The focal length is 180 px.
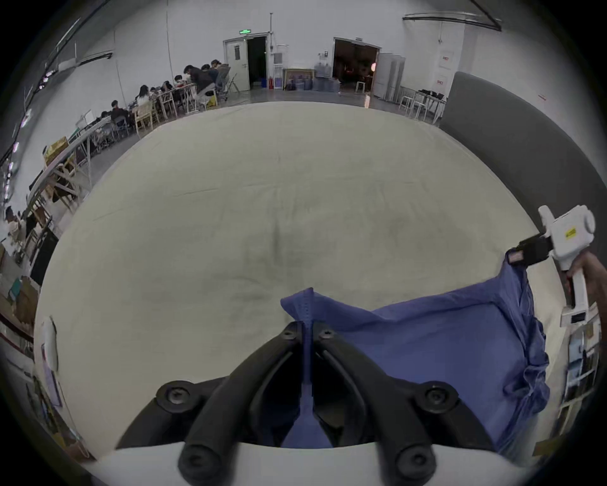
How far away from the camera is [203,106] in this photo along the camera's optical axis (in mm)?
2969

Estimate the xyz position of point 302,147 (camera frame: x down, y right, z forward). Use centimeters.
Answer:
(-25.0, -0.3, 42.5)

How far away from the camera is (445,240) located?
260mm

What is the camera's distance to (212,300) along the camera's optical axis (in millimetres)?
193

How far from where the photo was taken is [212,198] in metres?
0.30

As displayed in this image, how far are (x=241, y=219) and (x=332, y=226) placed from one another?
0.462 ft

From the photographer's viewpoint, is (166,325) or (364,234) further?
(364,234)

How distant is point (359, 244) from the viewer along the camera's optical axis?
0.819 feet

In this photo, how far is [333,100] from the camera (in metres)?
3.47

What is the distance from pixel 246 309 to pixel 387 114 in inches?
46.49

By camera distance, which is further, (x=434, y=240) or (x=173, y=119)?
(x=173, y=119)

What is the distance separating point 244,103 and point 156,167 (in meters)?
4.10

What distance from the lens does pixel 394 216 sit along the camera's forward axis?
0.29m

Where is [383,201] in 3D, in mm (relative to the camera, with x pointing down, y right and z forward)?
(-78, 148, 309)

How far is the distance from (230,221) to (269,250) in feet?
0.29

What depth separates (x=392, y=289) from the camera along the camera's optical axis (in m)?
0.21

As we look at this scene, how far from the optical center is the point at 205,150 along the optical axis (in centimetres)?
43.0

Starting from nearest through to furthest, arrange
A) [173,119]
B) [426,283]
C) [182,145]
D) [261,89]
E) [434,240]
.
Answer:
[426,283]
[434,240]
[182,145]
[173,119]
[261,89]

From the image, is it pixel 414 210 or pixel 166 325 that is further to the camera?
pixel 414 210

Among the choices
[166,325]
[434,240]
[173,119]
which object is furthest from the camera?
[173,119]

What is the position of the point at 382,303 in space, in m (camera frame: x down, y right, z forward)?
(0.073, 0.096, 0.198)

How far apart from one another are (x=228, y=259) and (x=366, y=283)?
183 millimetres

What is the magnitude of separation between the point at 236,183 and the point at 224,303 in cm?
23.4
